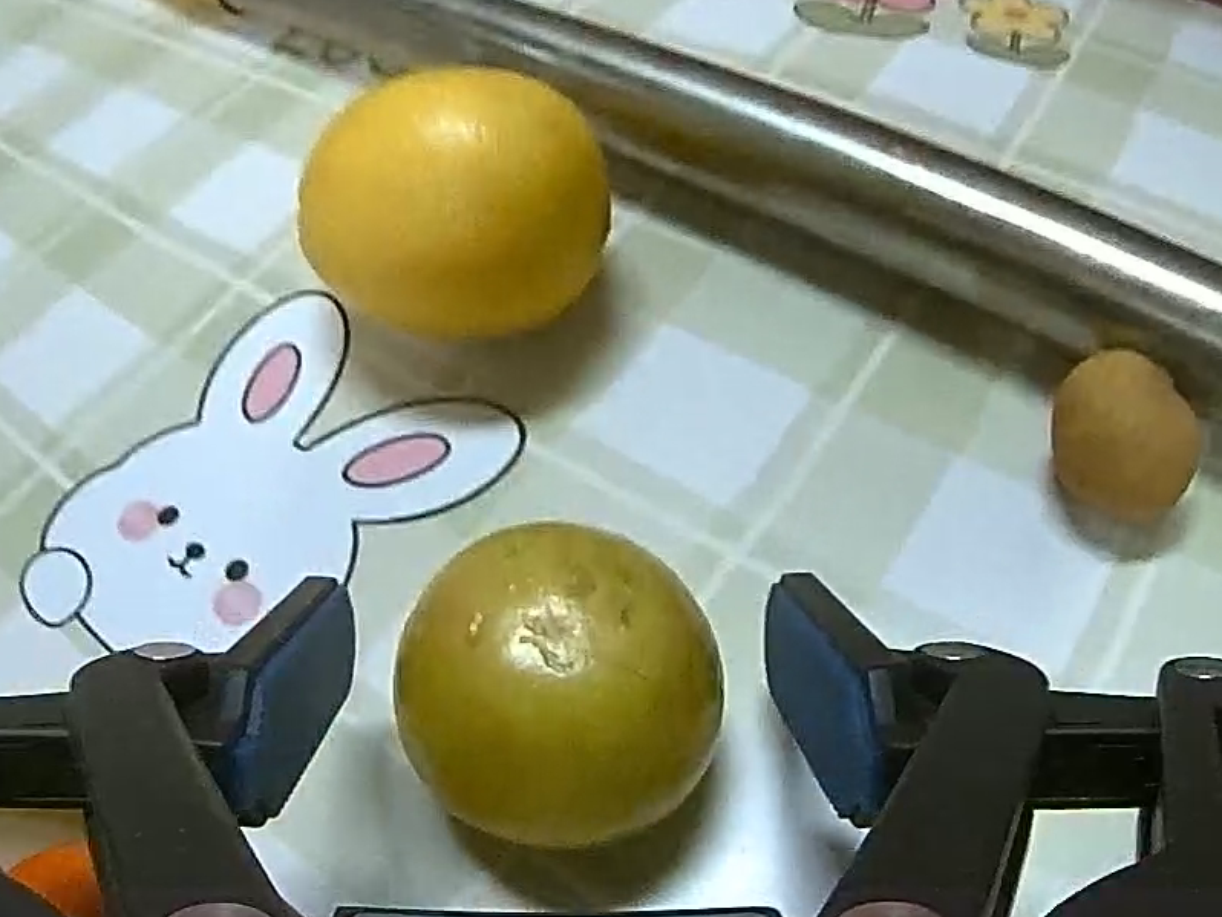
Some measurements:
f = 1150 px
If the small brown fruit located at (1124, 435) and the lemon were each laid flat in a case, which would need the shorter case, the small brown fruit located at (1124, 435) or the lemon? The small brown fruit
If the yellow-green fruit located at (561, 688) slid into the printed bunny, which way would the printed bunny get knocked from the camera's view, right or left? Left
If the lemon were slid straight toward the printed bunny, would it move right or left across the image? Left
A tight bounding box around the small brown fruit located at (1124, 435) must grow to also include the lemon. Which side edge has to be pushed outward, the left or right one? Left
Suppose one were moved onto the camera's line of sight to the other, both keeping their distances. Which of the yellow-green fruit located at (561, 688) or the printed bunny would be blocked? The printed bunny
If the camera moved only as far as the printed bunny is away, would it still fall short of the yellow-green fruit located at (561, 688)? No
